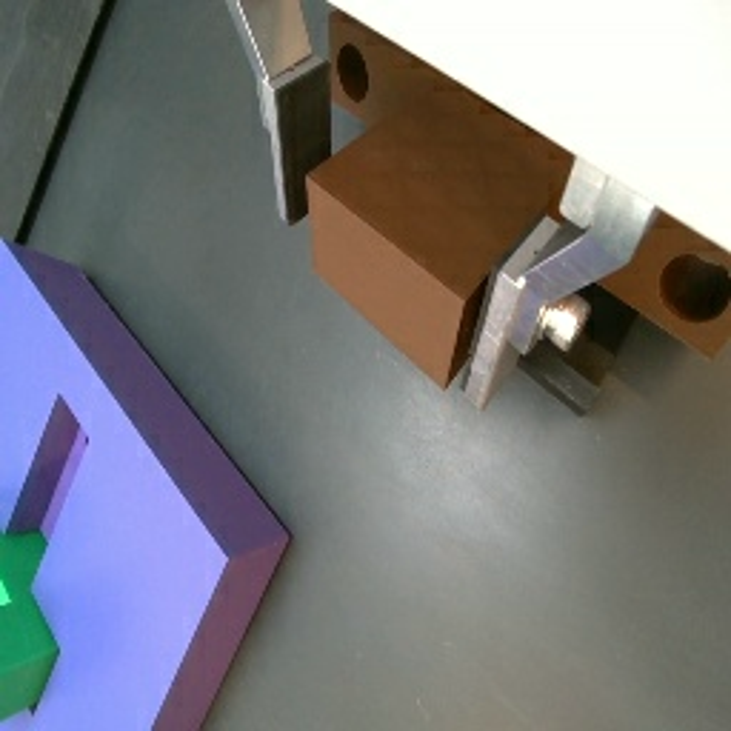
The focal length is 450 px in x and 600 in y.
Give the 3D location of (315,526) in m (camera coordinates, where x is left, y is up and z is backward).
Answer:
(0.022, -0.062, -0.234)

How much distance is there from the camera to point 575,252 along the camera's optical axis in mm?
96

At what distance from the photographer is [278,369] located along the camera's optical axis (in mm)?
252

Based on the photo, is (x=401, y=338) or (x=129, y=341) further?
(x=129, y=341)

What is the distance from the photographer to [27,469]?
25.2 centimetres

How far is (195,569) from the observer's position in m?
0.197

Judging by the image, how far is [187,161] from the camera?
295 mm

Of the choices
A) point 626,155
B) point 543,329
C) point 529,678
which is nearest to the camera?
point 626,155

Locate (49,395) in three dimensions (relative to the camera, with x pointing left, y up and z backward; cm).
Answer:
(17.2, -1.1, -24.8)

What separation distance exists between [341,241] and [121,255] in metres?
0.237

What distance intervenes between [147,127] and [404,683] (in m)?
0.313

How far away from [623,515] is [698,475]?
28mm

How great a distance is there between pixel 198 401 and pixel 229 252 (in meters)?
0.071

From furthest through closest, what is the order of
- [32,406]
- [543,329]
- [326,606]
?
[32,406] → [326,606] → [543,329]

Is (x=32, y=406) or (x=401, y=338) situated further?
(x=32, y=406)

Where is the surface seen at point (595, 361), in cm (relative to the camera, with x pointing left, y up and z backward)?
(-9.8, 0.2, -18.2)

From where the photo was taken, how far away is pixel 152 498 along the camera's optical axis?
0.691 ft

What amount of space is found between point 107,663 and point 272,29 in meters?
0.223

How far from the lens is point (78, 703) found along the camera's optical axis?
221mm

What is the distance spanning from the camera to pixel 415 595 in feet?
0.690

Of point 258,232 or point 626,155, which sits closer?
point 626,155

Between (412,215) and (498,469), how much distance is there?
0.348 ft

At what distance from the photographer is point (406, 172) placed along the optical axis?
0.144 m
